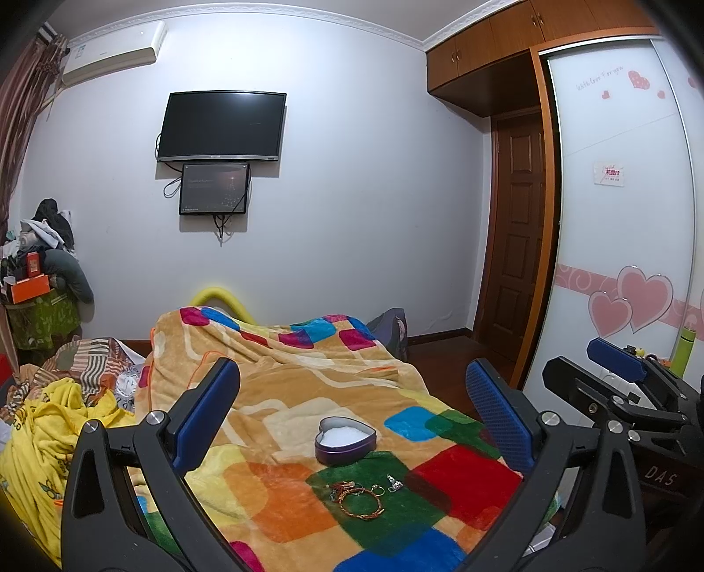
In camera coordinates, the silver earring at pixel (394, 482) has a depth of 0.32 meters.
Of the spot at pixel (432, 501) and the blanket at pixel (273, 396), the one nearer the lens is the spot at pixel (432, 501).
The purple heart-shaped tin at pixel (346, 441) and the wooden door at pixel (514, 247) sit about 2.02 meters from each other.
